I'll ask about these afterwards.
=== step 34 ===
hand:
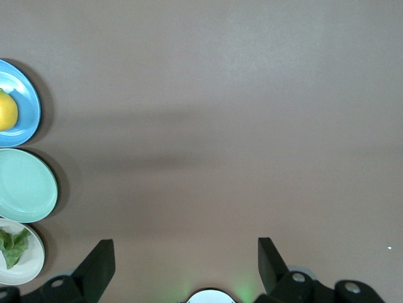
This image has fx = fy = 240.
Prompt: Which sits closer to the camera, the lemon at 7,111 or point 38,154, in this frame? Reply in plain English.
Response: Of the lemon at 7,111 and point 38,154, the shallower in depth is the lemon at 7,111.

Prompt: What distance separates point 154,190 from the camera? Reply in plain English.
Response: In camera coordinates, point 154,190 has a depth of 61.0 cm.

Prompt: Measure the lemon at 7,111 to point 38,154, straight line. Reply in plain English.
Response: The segment joining the lemon at 7,111 and point 38,154 has a length of 12.4 cm.

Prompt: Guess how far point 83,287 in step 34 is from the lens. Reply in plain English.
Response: The depth of point 83,287 in step 34 is 11.1 cm.

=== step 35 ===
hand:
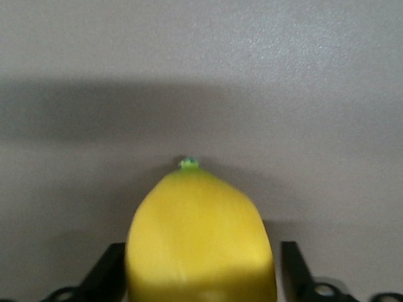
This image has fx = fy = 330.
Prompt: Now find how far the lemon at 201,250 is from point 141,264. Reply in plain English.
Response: In the real scene, point 141,264 and the lemon at 201,250 are separated by 2.2 cm, point to point.

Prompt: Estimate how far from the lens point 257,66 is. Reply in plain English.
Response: From the viewpoint of this photo, point 257,66 is 14.9 cm away.

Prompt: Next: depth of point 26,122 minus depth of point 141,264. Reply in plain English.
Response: Point 26,122 is farther from the camera than point 141,264 by 3.5 cm.

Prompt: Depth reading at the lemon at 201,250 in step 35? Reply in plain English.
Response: Seen from the camera, the lemon at 201,250 in step 35 lies at a depth of 11.9 cm.

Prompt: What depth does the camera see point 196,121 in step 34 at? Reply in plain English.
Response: Looking through the camera, point 196,121 in step 34 is about 55.4 cm away.

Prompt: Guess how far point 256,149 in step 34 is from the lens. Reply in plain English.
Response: Point 256,149 in step 34 sits 56.8 cm from the camera.

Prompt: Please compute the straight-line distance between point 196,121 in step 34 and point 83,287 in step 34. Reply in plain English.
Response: The 3D distance between point 196,121 in step 34 and point 83,287 in step 34 comes to 46.4 cm.

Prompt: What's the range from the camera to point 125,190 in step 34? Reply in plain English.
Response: Point 125,190 in step 34 appears at a camera distance of 61.3 cm.

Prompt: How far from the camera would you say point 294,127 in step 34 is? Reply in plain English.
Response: The range from the camera to point 294,127 in step 34 is 54.9 cm.

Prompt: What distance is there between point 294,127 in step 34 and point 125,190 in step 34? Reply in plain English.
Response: The actual distance between point 294,127 in step 34 and point 125,190 in step 34 is close to 43.4 cm.

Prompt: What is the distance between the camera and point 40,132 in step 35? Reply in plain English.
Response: Point 40,132 in step 35 appears at a camera distance of 15.8 cm.

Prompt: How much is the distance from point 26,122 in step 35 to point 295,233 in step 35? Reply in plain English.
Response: Measured point to point, point 26,122 in step 35 and point 295,233 in step 35 are 14.0 cm apart.

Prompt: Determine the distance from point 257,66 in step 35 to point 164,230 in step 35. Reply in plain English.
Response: Point 257,66 in step 35 and point 164,230 in step 35 are 8.2 cm apart.

